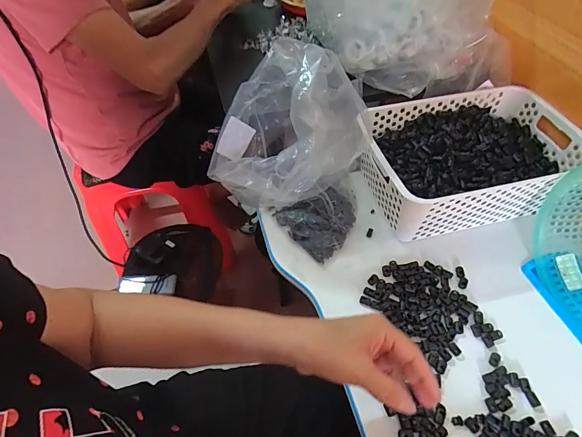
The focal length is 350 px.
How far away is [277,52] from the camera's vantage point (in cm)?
53.8

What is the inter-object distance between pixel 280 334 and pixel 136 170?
891mm

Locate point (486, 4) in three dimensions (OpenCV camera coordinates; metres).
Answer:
(0.356, -0.388, 0.643)

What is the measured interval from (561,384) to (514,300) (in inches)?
4.25

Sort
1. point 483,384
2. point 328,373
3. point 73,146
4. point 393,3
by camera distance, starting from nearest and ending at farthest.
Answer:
point 328,373, point 483,384, point 393,3, point 73,146

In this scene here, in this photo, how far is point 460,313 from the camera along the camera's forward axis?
464 millimetres

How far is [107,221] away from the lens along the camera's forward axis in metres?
1.088

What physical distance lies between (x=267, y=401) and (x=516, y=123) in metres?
0.632

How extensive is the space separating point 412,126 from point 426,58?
15.1 centimetres

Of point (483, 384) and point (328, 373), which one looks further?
point (483, 384)

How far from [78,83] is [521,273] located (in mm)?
881

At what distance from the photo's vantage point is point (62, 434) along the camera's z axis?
0.221 meters

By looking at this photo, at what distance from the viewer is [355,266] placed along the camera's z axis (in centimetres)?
51.2

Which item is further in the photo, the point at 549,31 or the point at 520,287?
the point at 549,31

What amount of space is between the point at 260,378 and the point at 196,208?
72.6 cm

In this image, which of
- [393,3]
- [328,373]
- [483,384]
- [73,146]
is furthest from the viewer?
[73,146]

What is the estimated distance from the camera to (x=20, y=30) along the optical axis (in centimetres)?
64.8

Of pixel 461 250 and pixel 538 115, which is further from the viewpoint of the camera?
pixel 538 115

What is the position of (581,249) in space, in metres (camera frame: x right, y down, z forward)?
(0.422, 0.045, 0.511)

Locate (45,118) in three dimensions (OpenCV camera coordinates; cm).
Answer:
(-55.6, -22.6, 80.6)

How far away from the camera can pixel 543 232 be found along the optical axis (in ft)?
1.673

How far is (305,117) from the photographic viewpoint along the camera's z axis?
1.463ft

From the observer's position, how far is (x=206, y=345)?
334mm
